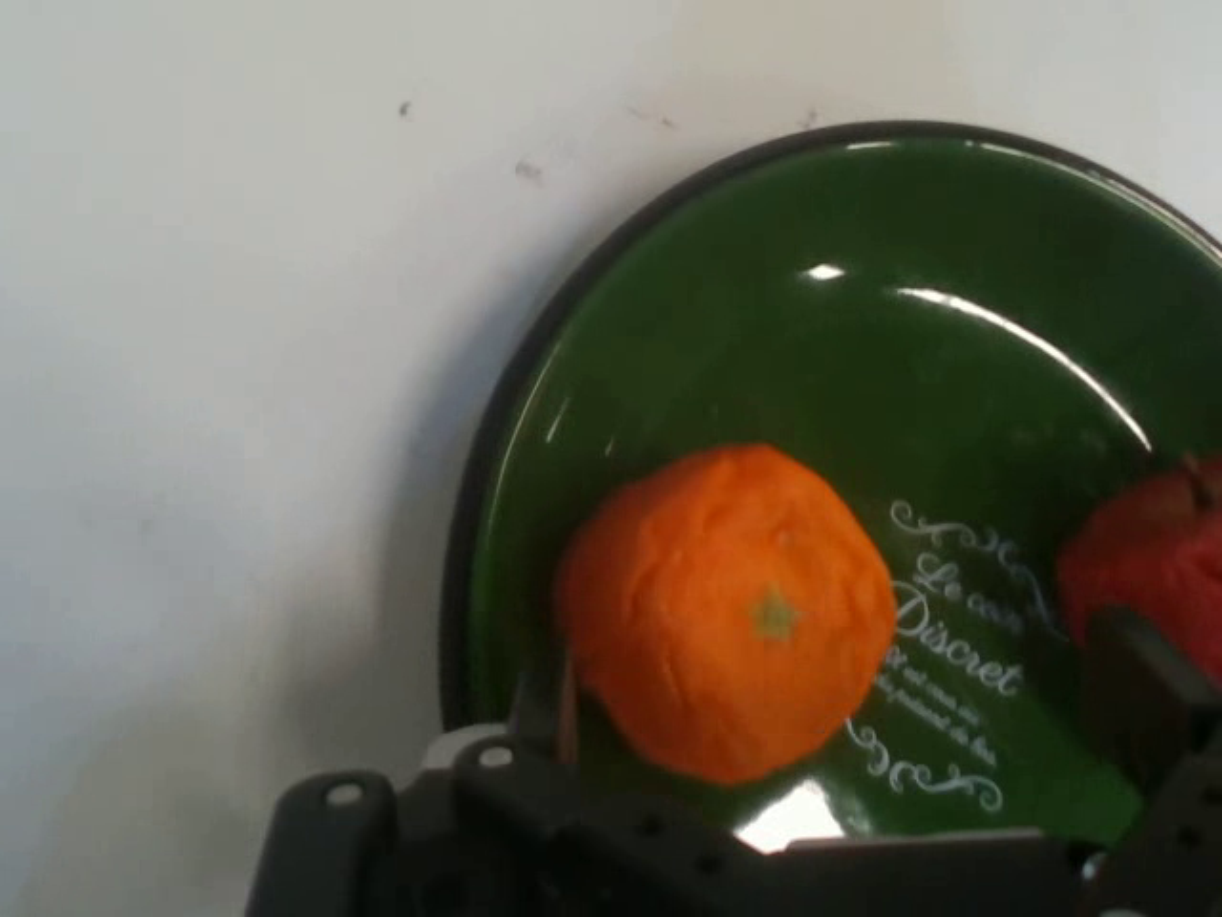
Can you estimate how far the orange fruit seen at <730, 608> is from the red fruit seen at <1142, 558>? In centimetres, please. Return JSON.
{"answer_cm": 9.3}
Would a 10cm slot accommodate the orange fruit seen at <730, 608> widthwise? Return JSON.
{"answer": true}
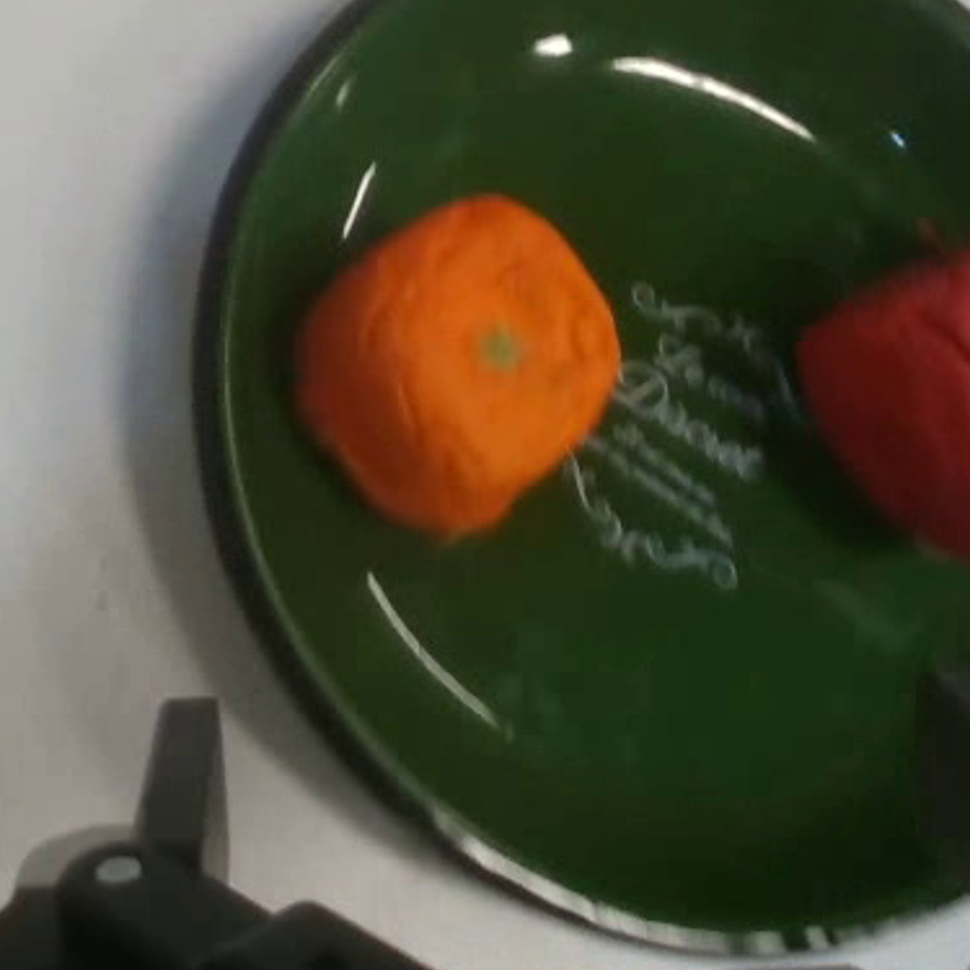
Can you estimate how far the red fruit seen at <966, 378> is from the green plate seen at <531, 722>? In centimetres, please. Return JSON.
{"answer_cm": 11.2}
